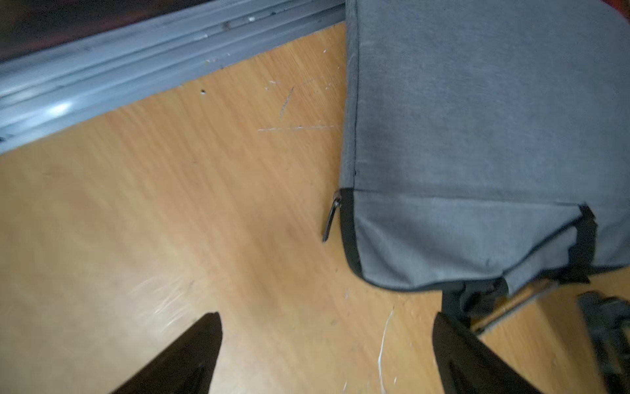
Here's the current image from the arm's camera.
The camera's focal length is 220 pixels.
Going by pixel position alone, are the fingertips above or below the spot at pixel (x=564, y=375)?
above
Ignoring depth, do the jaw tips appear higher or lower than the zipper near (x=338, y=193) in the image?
lower
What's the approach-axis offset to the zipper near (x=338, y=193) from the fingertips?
9.5 cm
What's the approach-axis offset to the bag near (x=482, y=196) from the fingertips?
10.9 cm
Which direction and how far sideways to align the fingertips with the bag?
14.5 cm to the right
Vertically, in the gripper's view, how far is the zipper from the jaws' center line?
1.0 cm up
